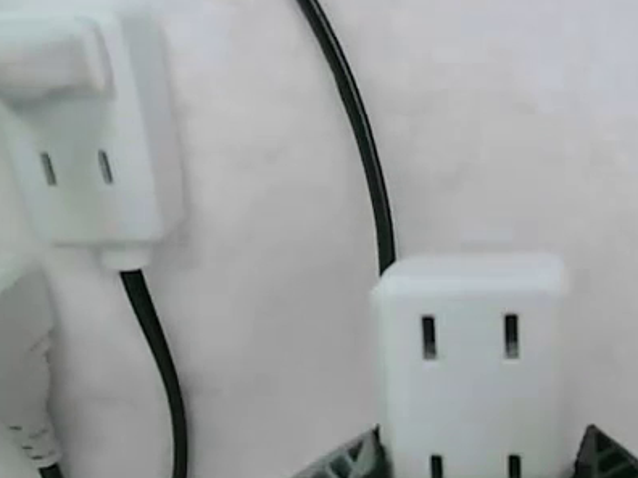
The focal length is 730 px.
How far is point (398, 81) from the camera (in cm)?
14.4
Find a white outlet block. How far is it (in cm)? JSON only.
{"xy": [469, 324], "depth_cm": 10.7}
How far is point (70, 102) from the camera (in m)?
0.139
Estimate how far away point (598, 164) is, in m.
0.154
